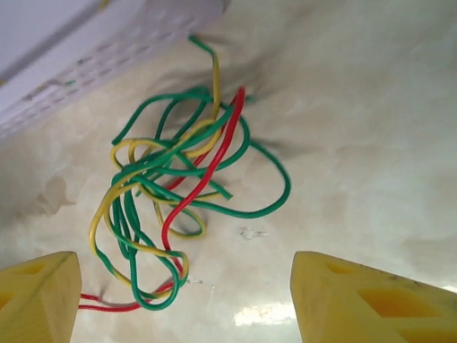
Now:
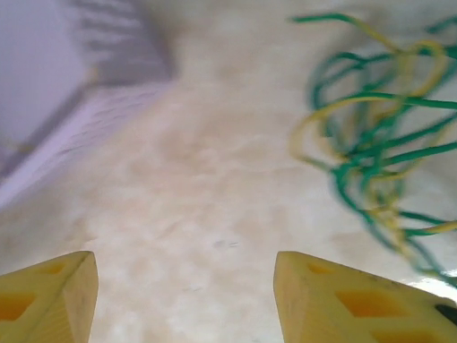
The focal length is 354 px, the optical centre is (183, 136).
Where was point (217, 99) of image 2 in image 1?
[279, 45]
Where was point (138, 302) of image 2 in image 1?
[119, 287]
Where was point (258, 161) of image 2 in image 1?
[322, 133]
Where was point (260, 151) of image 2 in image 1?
[327, 121]
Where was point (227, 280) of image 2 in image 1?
[245, 278]
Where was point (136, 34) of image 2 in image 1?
out of view
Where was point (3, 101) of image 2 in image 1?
out of view
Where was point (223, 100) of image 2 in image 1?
[288, 47]
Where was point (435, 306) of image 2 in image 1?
on the gripper
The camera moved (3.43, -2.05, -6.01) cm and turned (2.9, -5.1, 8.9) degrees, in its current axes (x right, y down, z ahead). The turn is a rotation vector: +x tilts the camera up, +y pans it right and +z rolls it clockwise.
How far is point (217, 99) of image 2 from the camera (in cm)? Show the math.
Match in image 1: (279, 45)
Lens distortion: small
Corrected for the turn = (279, 45) rotated by (-2.9, 5.1, -8.9) degrees = (298, 45)
Parallax in x = 298 - 217 = 81 px
Pixels from centre = 298 - 183 = 115 px
Depth = (focal length × move right - pixels from centre × move ahead) / parallax = (354 × 3.43 - 115 × (-6.01)) / 81 = (1214.22 - (-691.15)) / 81 = 1905.37 / 81 = 23.5 cm
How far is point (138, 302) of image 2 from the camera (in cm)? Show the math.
Match in image 1: (119, 287)
Lens distortion: small
Corrected for the turn = (119, 287) rotated by (-2.9, 5.1, -8.9) degrees = (176, 313)
Parallax in x = 176 - 138 = 38 px
Pixels from centre = 176 - 183 = -7 px
Depth = (focal length × move right - pixels from centre × move ahead) / parallax = (354 × 3.43 - (-7) × (-6.01)) / 38 = (1214.22 - 42.07) / 38 = 1172.15 / 38 = 30.8 cm
